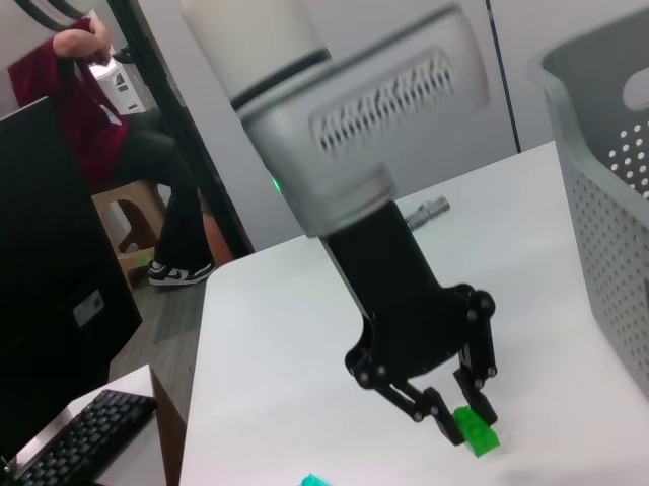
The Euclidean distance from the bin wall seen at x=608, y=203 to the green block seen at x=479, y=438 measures 145mm.
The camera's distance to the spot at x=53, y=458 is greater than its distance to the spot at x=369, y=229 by 549mm.
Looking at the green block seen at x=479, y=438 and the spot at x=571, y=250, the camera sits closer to the green block seen at x=479, y=438.
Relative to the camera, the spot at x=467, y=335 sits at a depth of 305mm.
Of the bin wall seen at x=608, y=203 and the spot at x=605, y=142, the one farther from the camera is the spot at x=605, y=142.
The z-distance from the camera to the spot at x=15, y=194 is 716mm.
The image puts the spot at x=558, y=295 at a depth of 478mm.
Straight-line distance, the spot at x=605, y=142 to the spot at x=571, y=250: 127mm.
